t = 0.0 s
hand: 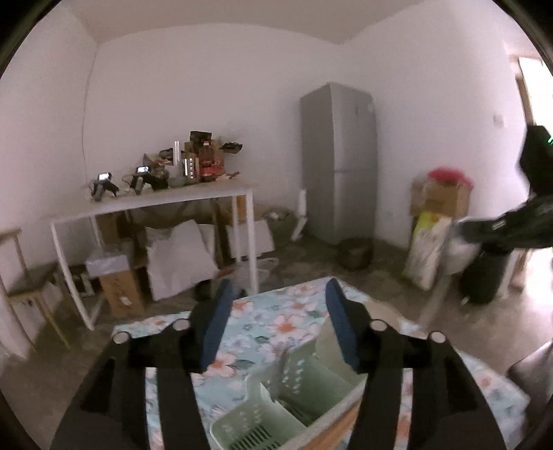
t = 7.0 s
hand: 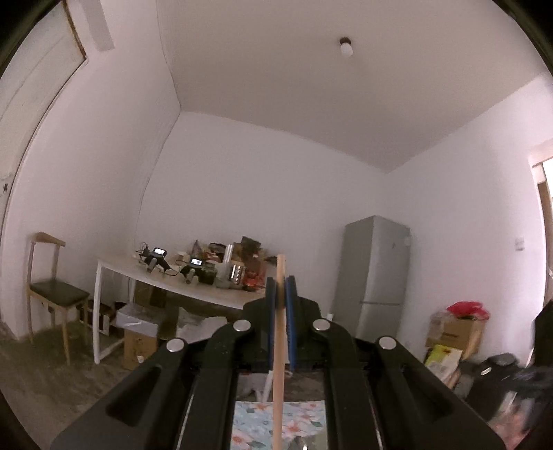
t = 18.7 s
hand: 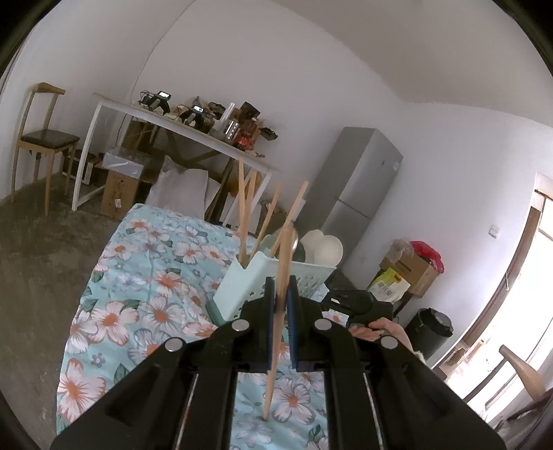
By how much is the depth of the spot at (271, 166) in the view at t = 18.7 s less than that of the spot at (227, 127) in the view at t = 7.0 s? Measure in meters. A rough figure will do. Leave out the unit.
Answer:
1.4
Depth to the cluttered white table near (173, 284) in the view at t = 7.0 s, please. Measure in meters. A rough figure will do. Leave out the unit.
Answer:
1.0
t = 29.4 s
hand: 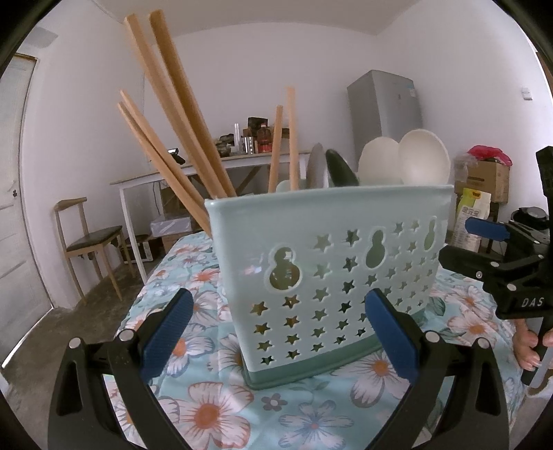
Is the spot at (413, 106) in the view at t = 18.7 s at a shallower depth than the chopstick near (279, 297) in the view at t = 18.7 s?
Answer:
No
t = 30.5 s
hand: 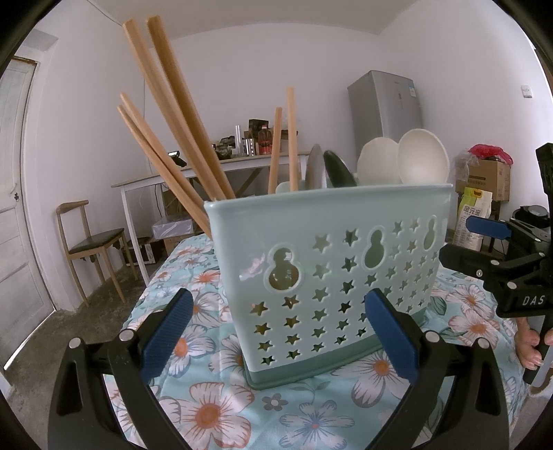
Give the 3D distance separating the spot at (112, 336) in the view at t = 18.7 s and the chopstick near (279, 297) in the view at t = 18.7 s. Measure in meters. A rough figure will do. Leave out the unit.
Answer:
0.2
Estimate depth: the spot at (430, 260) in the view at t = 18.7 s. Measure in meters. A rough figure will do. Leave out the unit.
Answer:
1.4
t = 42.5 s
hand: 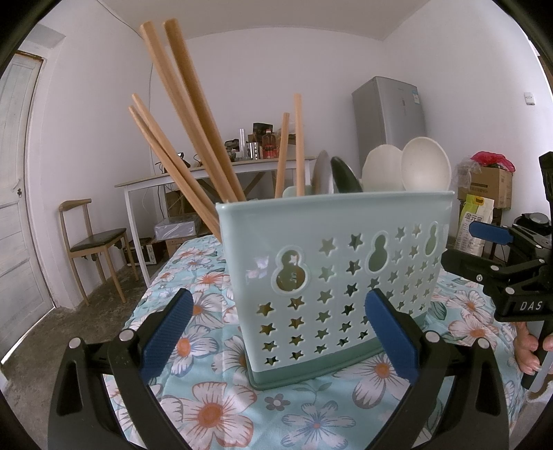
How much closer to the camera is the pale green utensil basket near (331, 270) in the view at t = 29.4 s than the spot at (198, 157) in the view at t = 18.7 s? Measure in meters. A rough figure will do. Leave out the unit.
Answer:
1.7
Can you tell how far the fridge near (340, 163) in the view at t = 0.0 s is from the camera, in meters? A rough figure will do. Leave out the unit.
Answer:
1.8
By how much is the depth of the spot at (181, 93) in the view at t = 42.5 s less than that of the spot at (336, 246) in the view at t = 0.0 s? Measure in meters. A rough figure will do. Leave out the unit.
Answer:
2.0
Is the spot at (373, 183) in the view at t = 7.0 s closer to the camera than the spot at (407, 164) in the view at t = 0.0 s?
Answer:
No
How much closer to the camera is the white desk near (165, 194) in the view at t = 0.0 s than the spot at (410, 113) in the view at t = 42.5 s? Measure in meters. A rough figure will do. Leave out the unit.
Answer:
0.8
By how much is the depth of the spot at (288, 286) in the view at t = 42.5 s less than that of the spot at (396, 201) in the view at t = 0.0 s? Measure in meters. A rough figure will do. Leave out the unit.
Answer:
1.8
